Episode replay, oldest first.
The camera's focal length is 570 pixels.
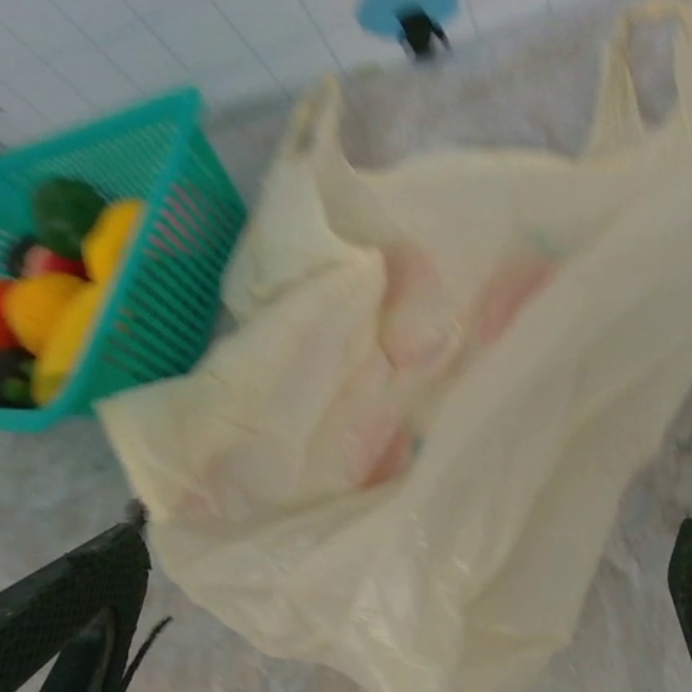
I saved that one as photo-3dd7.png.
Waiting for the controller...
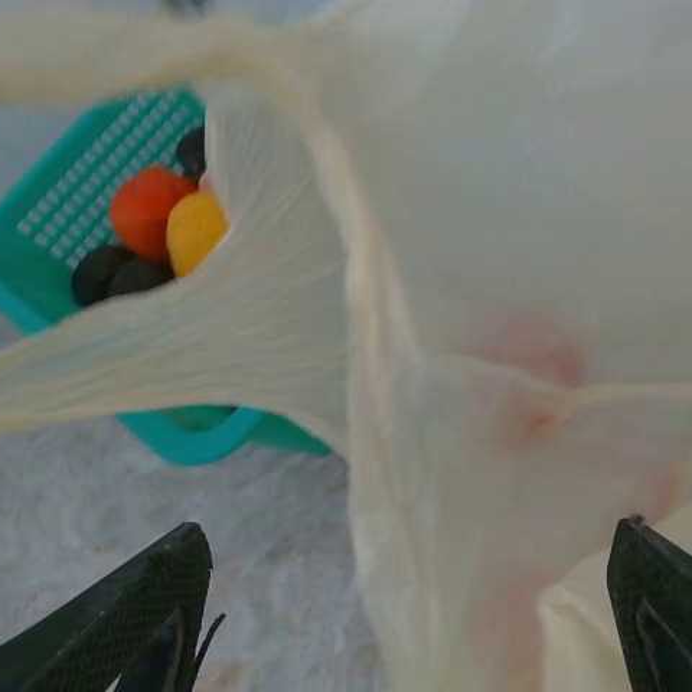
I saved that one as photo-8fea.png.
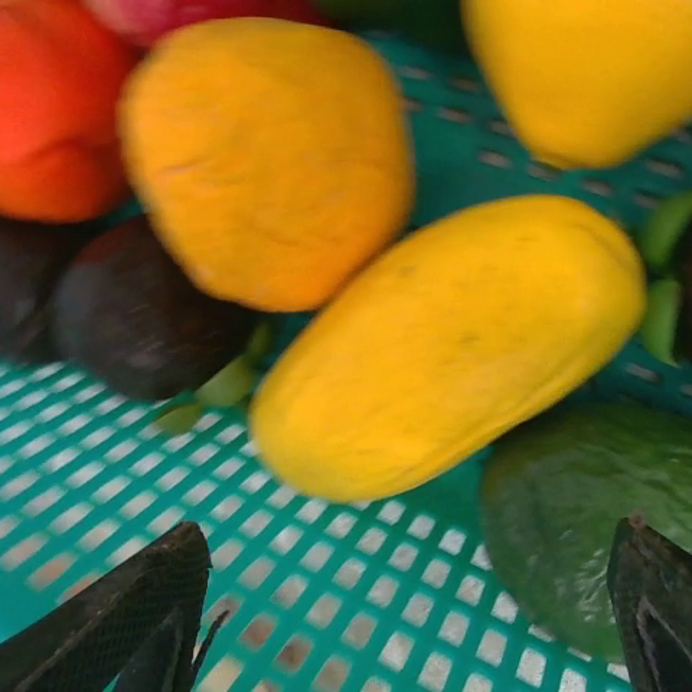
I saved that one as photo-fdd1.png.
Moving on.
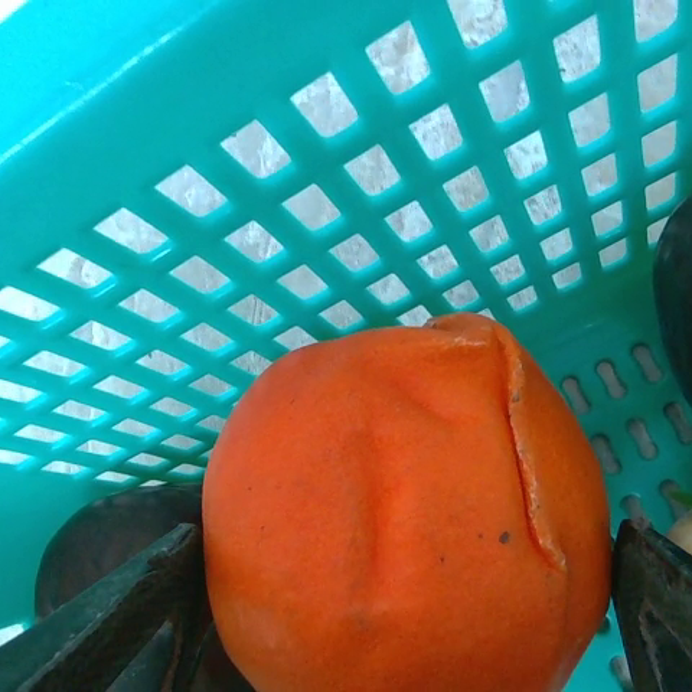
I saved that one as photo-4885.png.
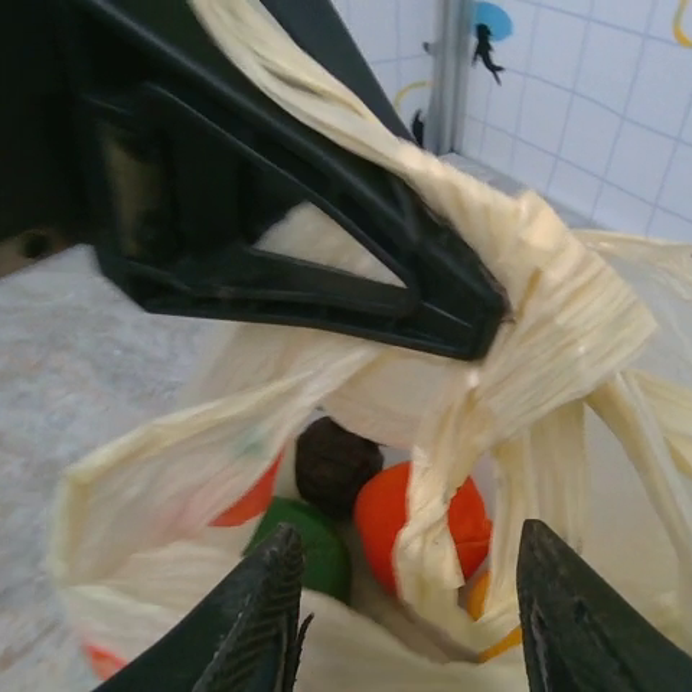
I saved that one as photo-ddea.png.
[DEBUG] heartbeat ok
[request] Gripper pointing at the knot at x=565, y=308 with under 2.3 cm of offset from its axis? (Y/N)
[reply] N
